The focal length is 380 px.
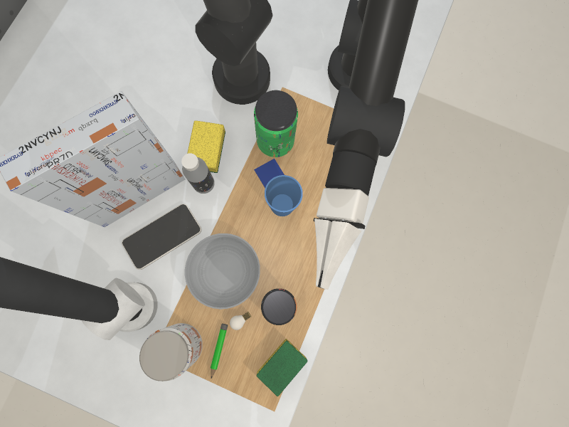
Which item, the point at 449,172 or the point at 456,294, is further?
the point at 449,172

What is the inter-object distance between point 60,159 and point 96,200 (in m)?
0.167

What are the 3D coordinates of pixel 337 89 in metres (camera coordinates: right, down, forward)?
(0.124, -0.291, 0.896)

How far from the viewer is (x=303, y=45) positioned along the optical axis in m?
0.923

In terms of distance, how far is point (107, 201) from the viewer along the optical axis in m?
0.717

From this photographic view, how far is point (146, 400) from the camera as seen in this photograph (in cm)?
75.4

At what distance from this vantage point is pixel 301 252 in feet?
2.695

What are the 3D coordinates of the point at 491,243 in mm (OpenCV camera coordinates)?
(947, 138, 1744)

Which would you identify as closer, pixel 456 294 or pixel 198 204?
pixel 198 204

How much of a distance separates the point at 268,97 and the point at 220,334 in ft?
1.562

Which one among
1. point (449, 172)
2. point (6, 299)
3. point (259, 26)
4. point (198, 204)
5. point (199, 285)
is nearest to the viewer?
point (6, 299)

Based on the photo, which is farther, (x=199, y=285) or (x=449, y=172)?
(x=449, y=172)

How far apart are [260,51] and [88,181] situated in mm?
519

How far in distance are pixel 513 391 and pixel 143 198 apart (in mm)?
1702

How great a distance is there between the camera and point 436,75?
1.908 m

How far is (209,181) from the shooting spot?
792 millimetres

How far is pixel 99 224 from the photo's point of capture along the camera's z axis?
0.791m

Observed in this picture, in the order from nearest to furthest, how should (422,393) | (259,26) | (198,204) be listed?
1. (259,26)
2. (198,204)
3. (422,393)

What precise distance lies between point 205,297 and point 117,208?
0.830ft

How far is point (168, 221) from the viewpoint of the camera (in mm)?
818

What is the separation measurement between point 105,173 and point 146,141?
0.089 meters

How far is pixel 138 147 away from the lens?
2.022 ft

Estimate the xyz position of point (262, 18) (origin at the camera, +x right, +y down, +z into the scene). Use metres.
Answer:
(-0.040, -0.355, 0.696)
